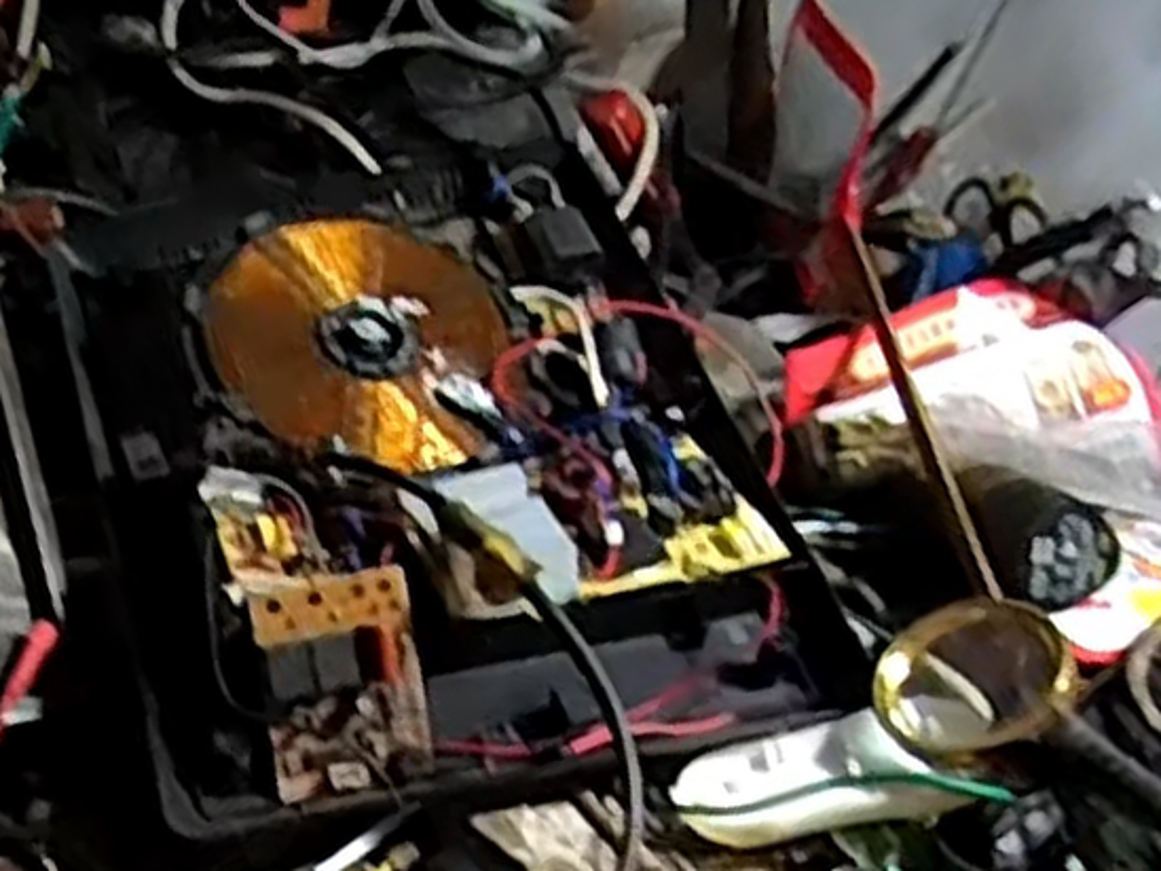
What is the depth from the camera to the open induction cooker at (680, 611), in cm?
64.9
